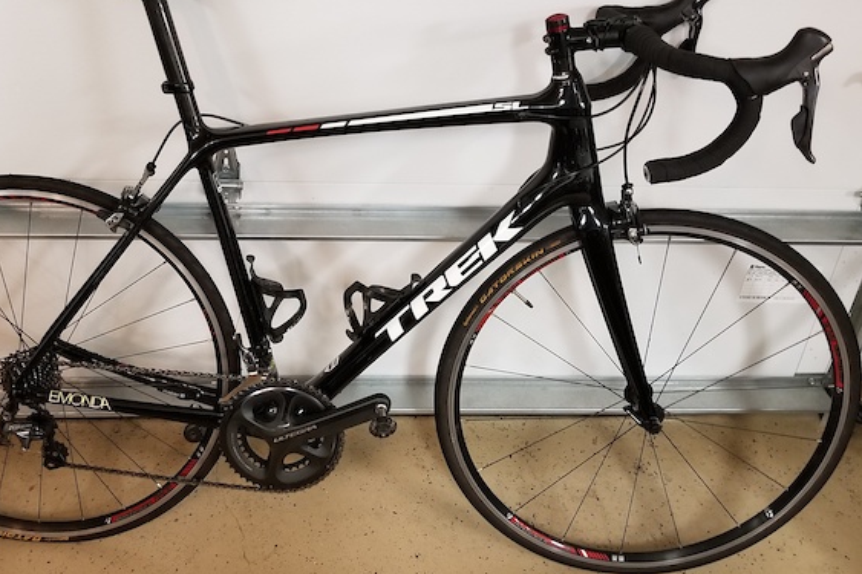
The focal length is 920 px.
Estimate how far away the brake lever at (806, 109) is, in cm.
111.7
